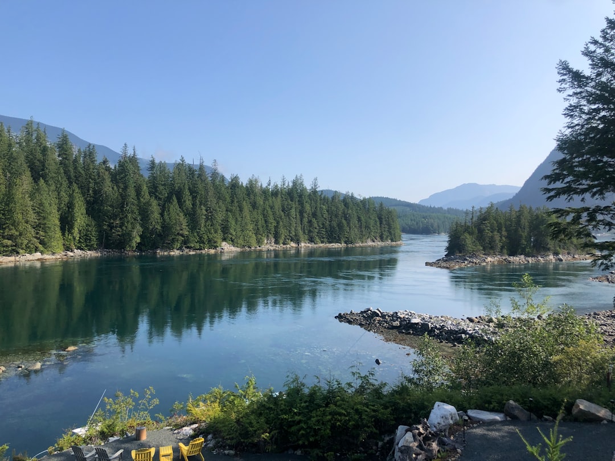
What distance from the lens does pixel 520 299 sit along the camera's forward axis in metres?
36.6

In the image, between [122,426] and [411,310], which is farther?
[411,310]

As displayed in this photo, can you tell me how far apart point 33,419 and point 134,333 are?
40.6 feet

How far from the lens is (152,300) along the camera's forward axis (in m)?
36.2

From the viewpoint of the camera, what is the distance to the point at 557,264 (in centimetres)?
7500

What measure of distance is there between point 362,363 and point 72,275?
41789 millimetres

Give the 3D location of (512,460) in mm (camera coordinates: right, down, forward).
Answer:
(3902, 4368, 7484)

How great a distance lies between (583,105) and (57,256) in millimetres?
74700

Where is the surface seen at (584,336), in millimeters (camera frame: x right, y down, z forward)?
(8636, 3293, 12273)

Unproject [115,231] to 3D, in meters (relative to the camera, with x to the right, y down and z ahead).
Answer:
(-38.47, 0.28, 78.81)

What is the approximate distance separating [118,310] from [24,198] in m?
44.3

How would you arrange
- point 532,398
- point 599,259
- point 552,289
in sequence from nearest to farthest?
point 532,398
point 599,259
point 552,289

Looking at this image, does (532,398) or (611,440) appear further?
(532,398)

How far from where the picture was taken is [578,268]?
220ft

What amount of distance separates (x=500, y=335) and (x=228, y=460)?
9626 mm

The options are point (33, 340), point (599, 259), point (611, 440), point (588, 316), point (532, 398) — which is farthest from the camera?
point (588, 316)

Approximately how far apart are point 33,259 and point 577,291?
246ft

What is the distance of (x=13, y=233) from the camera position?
5891 cm

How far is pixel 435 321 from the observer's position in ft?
91.6

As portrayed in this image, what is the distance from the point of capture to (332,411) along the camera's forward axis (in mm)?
9344

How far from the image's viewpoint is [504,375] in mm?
11812

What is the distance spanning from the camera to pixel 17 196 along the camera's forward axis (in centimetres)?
6059

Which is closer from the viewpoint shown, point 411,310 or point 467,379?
point 467,379
